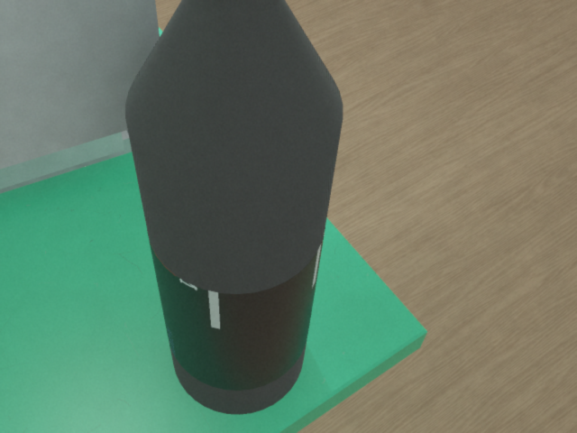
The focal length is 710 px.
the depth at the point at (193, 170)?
261 mm
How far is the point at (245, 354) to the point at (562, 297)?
1212 mm
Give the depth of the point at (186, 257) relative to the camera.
310 mm
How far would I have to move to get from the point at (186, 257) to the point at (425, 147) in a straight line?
1409 mm
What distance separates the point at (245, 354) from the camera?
380 mm
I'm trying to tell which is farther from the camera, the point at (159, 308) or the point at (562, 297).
The point at (562, 297)
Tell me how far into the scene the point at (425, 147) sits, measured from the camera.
1659 mm
